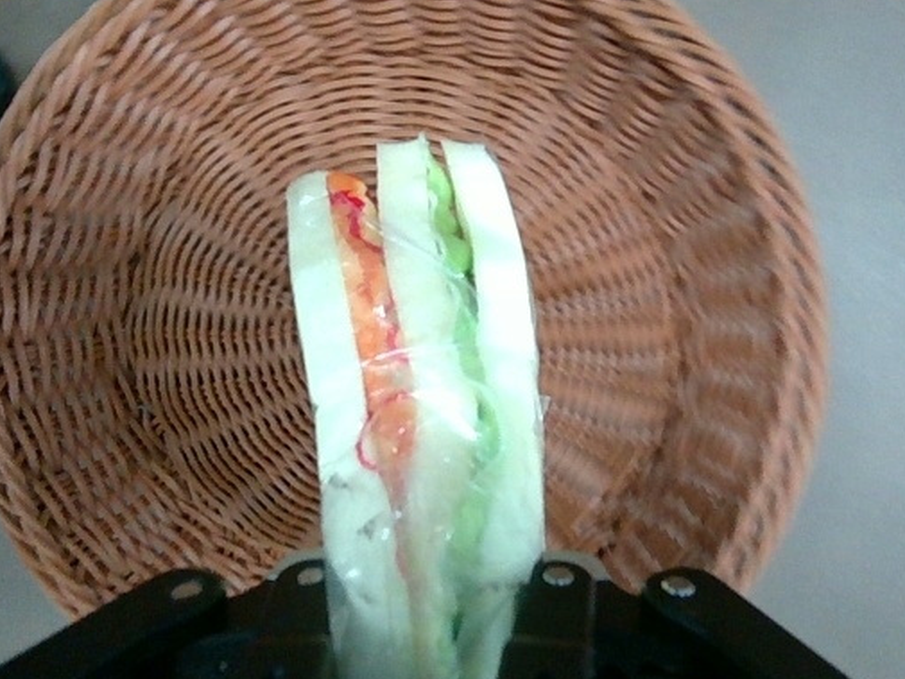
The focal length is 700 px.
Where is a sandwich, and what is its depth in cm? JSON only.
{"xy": [409, 280], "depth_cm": 14.9}
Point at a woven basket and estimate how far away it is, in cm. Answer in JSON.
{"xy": [309, 33], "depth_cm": 24.9}
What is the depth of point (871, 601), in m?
0.30
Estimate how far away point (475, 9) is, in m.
0.24
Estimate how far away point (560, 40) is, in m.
0.24
